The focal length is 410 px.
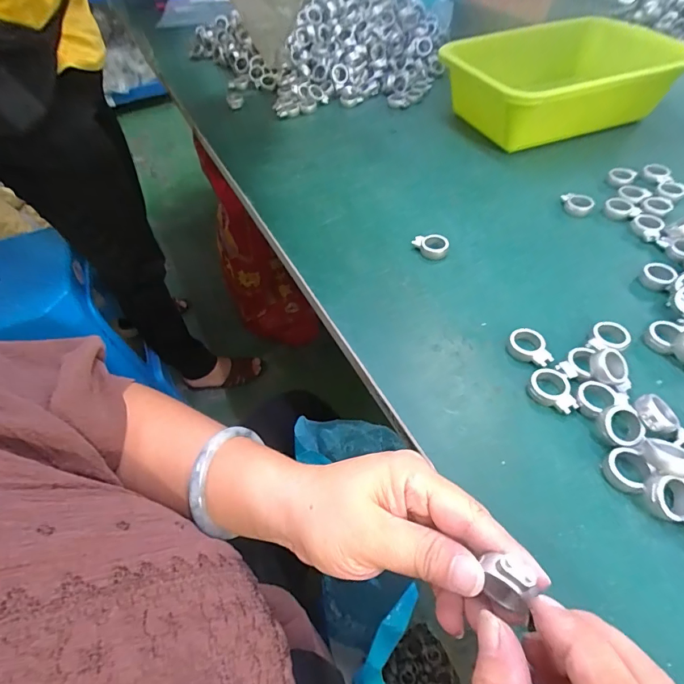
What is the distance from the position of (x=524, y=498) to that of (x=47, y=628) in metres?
0.24

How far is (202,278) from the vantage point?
1.27m

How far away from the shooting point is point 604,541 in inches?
9.09

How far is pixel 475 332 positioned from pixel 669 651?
0.691ft

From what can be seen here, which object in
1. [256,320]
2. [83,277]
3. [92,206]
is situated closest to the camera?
[92,206]

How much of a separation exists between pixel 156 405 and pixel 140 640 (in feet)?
0.53

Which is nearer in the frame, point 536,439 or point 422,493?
point 422,493

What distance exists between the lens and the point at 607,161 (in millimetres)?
487

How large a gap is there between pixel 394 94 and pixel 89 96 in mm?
478

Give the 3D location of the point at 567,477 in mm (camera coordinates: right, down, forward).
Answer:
(140, 84, 255)

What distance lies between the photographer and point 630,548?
22.8 cm

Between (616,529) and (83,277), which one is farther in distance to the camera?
(83,277)

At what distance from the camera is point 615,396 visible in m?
0.28

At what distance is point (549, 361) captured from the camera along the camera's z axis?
11.93 inches

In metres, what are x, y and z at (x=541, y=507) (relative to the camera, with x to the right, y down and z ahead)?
(0.119, 0.099, 0.245)

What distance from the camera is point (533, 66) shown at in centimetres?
58.8

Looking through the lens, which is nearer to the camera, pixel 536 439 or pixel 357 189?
pixel 536 439

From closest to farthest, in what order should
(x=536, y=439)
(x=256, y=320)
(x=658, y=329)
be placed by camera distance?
(x=536, y=439) < (x=658, y=329) < (x=256, y=320)

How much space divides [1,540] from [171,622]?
7.2 centimetres

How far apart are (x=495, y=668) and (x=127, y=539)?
161 millimetres

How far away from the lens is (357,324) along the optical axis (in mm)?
341

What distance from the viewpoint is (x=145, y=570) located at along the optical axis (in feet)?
0.59

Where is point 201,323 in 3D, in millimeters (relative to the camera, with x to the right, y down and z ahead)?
(-458, -62, 1335)
